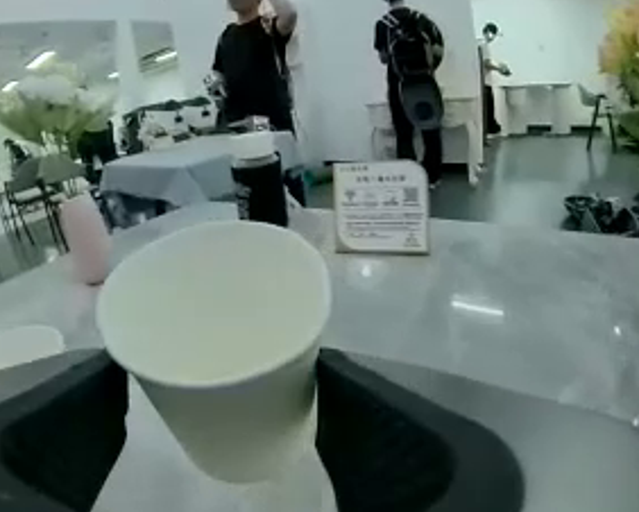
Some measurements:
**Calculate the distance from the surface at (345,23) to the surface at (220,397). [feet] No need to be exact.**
12

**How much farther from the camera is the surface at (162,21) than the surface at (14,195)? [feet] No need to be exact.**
5

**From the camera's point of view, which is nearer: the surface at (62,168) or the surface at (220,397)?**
surface at (220,397)

